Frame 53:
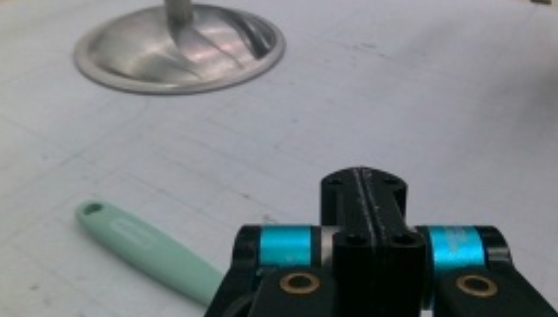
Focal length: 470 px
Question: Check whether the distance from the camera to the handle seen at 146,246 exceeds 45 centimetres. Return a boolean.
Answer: False

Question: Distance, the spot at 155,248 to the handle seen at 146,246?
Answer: I get 0.4 centimetres.

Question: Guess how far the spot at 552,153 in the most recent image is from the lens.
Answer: It's about 25.5 centimetres away.

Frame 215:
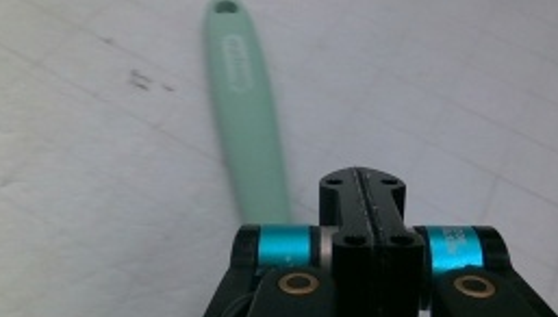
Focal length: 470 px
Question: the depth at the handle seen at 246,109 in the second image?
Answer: 14.5 centimetres from the camera.

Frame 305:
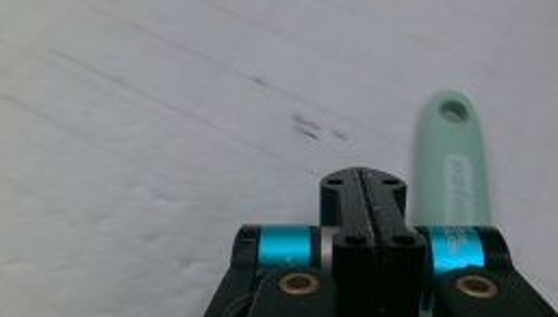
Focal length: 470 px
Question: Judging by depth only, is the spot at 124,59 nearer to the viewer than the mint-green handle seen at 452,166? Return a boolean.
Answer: False

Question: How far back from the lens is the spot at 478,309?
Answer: Maybe 6.2 centimetres.

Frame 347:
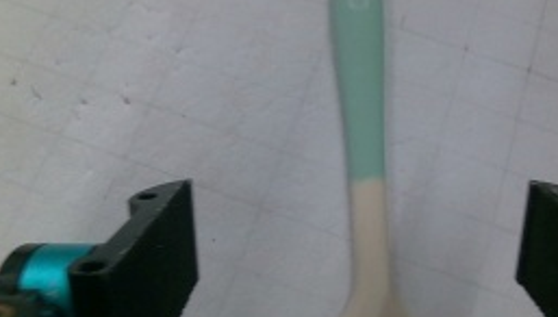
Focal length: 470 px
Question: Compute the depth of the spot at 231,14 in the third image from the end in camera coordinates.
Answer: Roughly 17.1 centimetres from the viewpoint.

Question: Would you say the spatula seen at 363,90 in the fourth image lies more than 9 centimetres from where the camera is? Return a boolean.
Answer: True

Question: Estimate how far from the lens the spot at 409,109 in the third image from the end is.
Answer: That's 15.2 centimetres.

